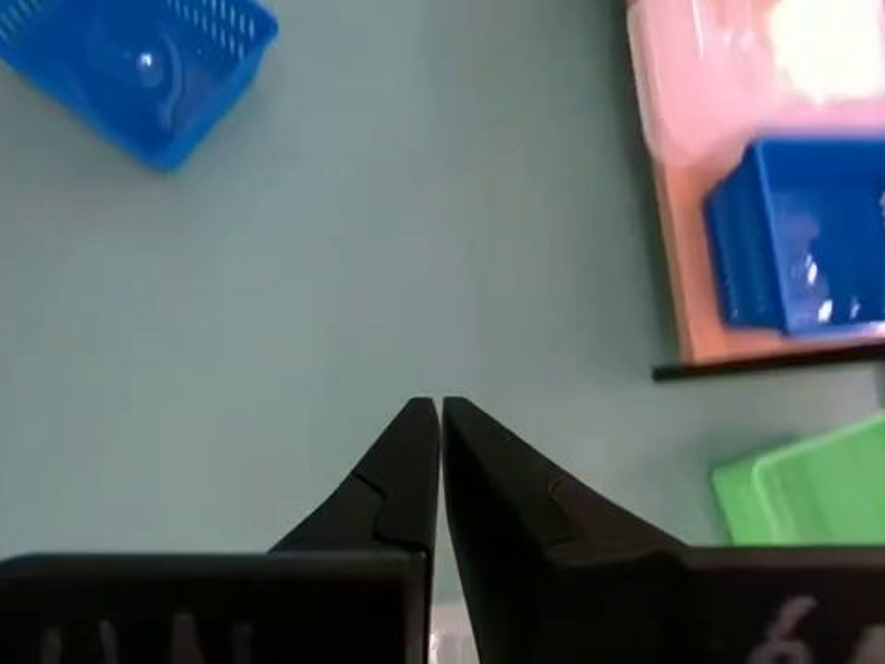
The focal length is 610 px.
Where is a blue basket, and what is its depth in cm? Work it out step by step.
Location: (847, 218)
Endpoints: (846, 137), (846, 331)
Apparent size = 331 − 137 = 194 px
Physical size ≈ 12.0 cm
Distance = focal length × physical size / apparent size = 610 × 12.0 / 194 = 37.7 cm
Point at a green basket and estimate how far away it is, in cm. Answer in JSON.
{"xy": [834, 489], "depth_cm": 39.7}
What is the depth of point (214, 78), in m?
0.388
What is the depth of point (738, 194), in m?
0.348
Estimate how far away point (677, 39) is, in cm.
39.9
